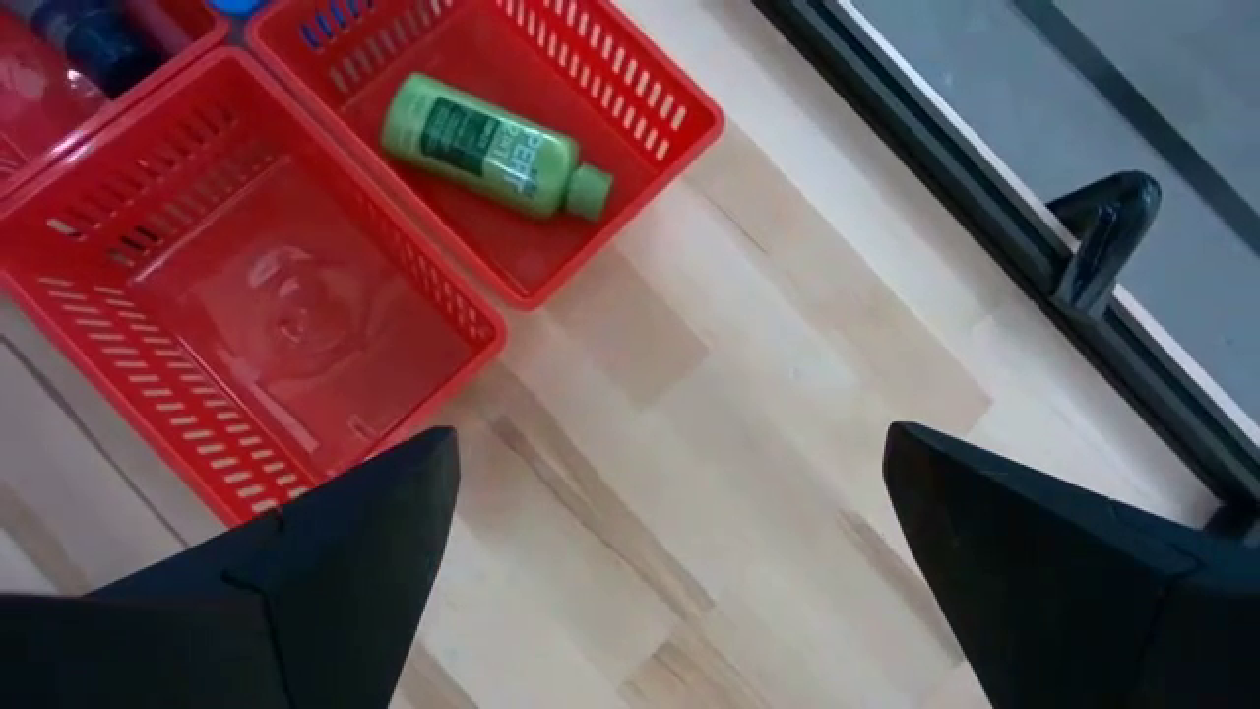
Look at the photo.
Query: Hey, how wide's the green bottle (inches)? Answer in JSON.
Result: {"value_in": 1.4}
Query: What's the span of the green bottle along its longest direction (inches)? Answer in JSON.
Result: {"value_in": 3.8}
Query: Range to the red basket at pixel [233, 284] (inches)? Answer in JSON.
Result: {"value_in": 10.7}
